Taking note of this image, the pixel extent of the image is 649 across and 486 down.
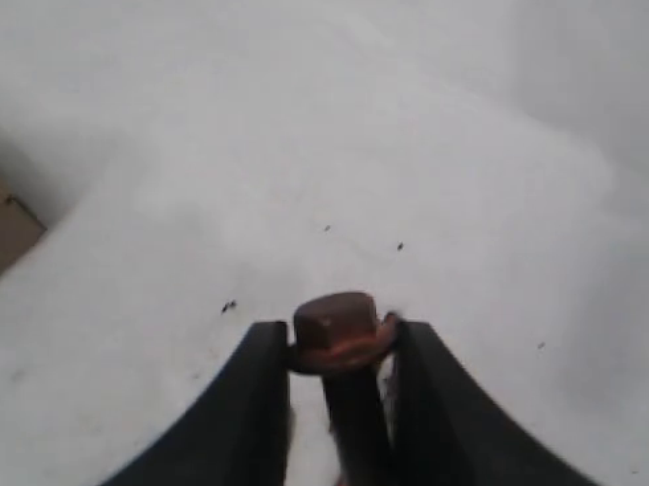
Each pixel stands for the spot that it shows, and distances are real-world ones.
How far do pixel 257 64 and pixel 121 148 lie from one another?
10.6 centimetres

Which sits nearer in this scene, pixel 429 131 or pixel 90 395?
pixel 90 395

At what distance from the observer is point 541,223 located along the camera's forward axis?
41.2cm

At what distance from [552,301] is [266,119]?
0.693 ft

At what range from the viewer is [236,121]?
42.1 cm

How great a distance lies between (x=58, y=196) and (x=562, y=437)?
324mm

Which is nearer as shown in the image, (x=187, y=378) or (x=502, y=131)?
(x=187, y=378)

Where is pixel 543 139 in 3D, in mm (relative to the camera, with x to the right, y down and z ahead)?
(145, -69, 429)

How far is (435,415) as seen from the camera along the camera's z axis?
8.7 centimetres

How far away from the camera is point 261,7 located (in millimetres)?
447

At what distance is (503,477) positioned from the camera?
0.07m

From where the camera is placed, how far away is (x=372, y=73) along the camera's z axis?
437mm

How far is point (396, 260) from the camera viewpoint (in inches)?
15.76

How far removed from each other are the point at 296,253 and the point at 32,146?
17.7cm

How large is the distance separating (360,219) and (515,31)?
18.2cm

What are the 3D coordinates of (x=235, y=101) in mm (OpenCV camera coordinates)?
(-59, -93, 425)

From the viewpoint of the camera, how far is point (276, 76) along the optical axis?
0.43 metres

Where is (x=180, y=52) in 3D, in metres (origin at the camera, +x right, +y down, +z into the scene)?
(-0.096, -0.128, 0.433)

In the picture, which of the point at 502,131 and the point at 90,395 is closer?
the point at 90,395

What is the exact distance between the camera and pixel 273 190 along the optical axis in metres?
0.41

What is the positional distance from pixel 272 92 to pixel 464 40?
0.461ft
